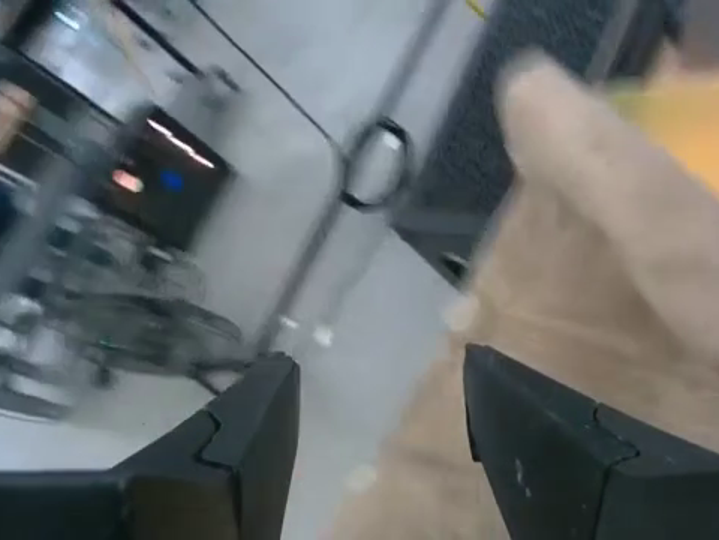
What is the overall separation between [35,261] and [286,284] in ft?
4.012

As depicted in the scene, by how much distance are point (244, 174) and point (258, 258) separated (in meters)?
0.533

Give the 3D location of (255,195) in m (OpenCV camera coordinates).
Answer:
(-0.446, -0.315, 2.049)

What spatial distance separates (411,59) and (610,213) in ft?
6.206

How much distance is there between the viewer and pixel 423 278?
1.353 m

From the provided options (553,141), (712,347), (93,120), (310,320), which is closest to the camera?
(712,347)

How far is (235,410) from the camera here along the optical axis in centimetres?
7.3

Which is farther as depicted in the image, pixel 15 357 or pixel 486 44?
pixel 15 357

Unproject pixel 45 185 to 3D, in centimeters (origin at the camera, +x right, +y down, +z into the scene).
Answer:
(-133.9, -36.1, 198.5)

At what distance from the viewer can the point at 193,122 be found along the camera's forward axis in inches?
102.58

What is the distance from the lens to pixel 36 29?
2107 mm

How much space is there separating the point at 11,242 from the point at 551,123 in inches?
94.07

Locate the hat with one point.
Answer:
(641, 285)

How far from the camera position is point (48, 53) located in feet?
7.363

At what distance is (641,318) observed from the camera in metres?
0.137

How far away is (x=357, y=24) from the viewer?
218.3 centimetres

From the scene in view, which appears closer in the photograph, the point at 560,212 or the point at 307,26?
the point at 560,212

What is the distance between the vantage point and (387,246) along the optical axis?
148.2 centimetres
